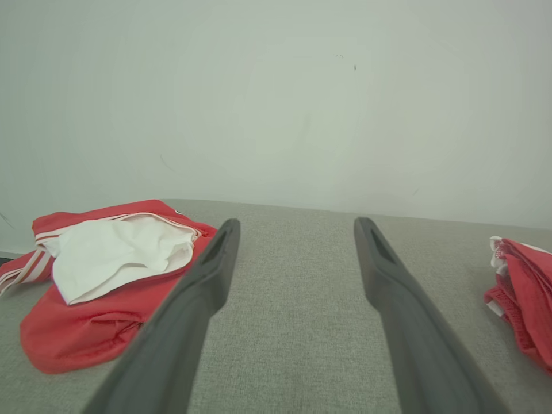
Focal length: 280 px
nearer the camera? the point at (131,368) or the point at (283,71)
point at (131,368)
I want to know how far the point at (38,79) is from the point at (268,54). Use inches.
19.2
Which is at a greater distance from the camera, the point at (153,152) or the point at (268,54)?
point at (153,152)
Using depth, how far is the point at (410,143) from the point at (283,71) (inches)?
11.9
